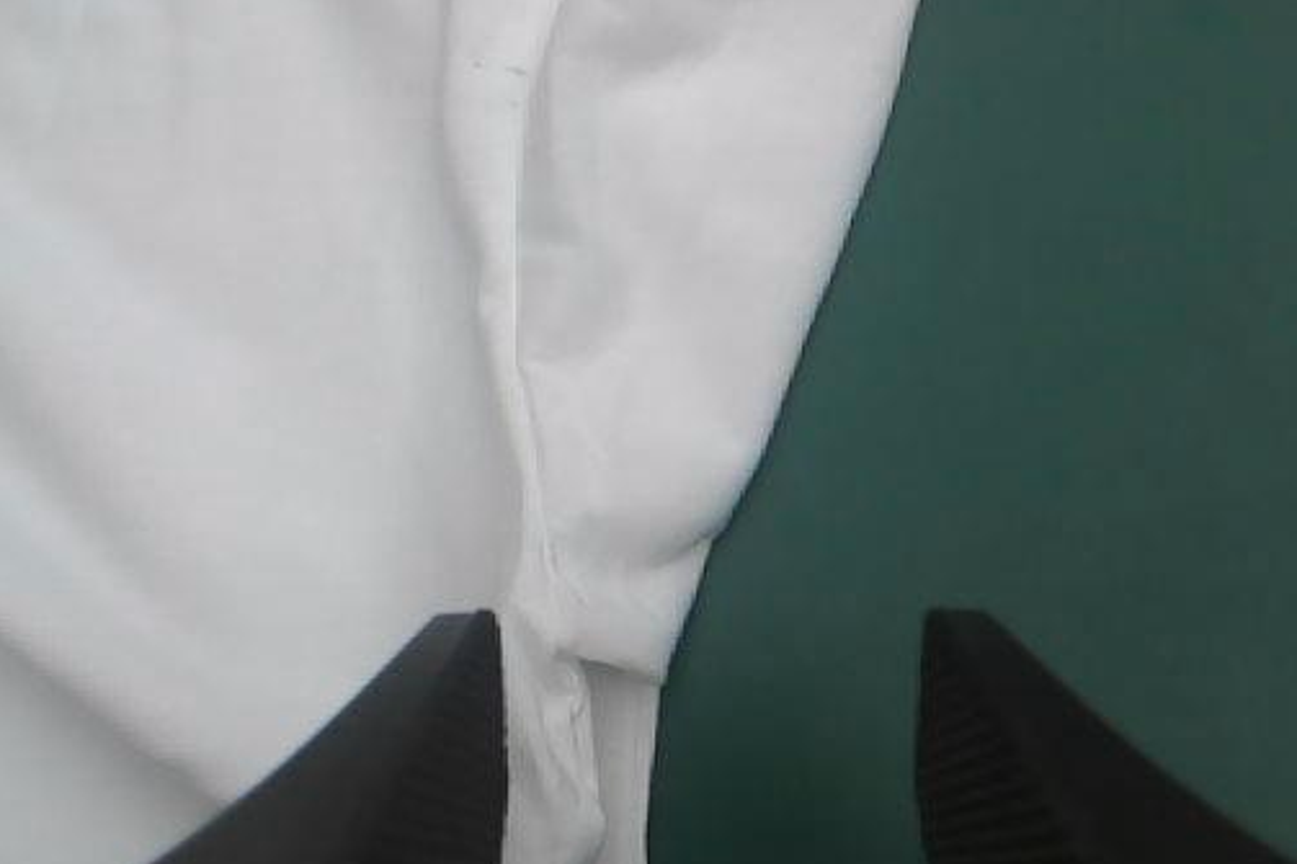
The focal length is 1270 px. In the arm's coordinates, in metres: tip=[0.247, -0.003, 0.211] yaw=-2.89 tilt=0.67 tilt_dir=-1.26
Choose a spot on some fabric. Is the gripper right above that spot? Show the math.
Fabric: at (362, 181)
Going straight down, the gripper lands at: (719, 737)
Offset right in the image: about -0.081 m
Offset up in the image: about 0.118 m
Image right, in the arm's axes = (cos(yaw), sin(yaw)) = (cos(-2.89), sin(-2.89)) = (-0.969, -0.249)
Image up, in the arm's axes = (-sin(yaw), cos(yaw)) = (0.249, -0.969)
Move = offset right * image right + offset up * image up = -0.081 * (-0.969, -0.249) + 0.118 * (0.249, -0.969) = (0.108, -0.094) m
Target = tip + move = (0.247, -0.003) + (0.108, -0.094) = (0.355, -0.097) m
Length of the move = sqrt(0.108^2 + (-0.094)^2) = 0.143 m
Lined up (within 0.02 m)? 0.143 >= 0.02, so no
